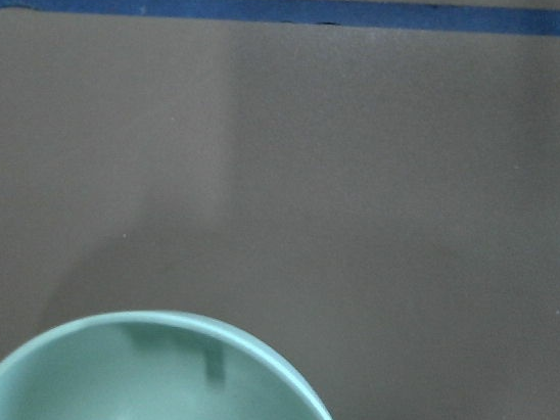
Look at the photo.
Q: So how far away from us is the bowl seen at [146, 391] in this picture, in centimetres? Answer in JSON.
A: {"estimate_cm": 17.9}
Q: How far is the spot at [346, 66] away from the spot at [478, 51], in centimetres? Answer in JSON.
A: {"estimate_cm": 5.0}
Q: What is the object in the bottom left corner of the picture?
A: It looks like a bowl or similar open container, only partly in view.
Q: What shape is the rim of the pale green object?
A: The visible part of the rim is curved, like part of a circle.
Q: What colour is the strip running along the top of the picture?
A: The strip is blue.
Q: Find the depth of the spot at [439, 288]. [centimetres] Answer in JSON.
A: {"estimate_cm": 18.4}
